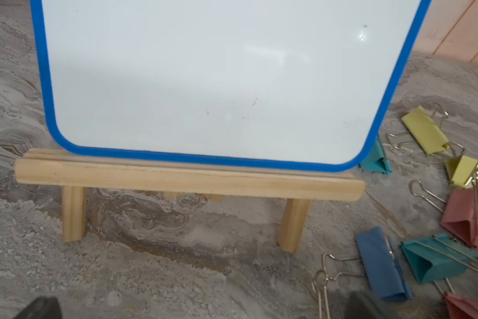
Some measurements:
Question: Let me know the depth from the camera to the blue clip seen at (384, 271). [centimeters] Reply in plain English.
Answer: Around 24.6 cm.

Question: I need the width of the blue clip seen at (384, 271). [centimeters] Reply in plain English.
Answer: Looks like 2.6 cm.

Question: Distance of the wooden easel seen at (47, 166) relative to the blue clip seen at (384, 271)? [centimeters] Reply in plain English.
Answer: Roughly 26.2 cm.

